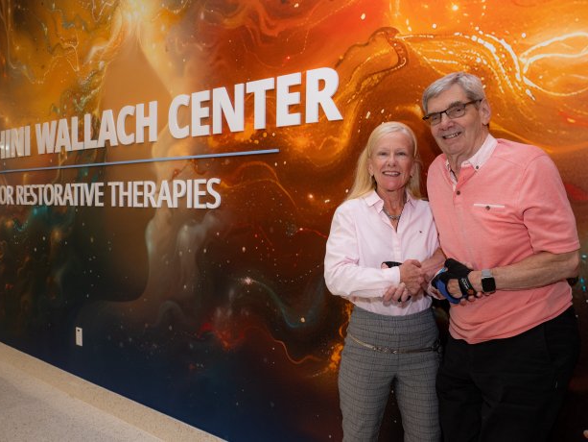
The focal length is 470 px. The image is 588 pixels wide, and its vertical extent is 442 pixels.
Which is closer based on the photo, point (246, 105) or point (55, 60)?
point (246, 105)

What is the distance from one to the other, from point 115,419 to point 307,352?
1.54 metres

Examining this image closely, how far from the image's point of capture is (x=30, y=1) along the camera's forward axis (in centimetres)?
377

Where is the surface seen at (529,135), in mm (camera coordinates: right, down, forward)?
(822, -296, 1651)

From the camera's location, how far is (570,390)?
1628mm

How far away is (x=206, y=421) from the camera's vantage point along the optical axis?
2736 mm

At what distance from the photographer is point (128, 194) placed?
3.08 m

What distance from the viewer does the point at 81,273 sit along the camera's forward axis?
3.45 meters

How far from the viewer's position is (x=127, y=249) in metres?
3.10

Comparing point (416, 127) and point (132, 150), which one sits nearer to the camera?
point (416, 127)

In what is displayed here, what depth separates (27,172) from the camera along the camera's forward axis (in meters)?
3.90

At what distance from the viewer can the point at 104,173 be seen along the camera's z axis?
3.25 meters

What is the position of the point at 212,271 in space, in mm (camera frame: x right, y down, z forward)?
(-466, 287, 2643)

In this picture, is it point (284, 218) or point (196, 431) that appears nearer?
point (284, 218)

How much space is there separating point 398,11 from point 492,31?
393mm

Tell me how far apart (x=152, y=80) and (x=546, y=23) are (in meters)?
2.16

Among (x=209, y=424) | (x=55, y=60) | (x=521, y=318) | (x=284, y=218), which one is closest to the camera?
(x=521, y=318)

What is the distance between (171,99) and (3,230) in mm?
2507

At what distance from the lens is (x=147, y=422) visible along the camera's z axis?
291 centimetres

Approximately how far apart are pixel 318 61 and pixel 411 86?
1.57 ft

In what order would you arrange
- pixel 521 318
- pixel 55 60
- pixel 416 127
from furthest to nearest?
1. pixel 55 60
2. pixel 416 127
3. pixel 521 318

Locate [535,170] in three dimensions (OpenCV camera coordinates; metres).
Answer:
(0.66, -0.14, 1.29)

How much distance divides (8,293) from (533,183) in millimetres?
4427
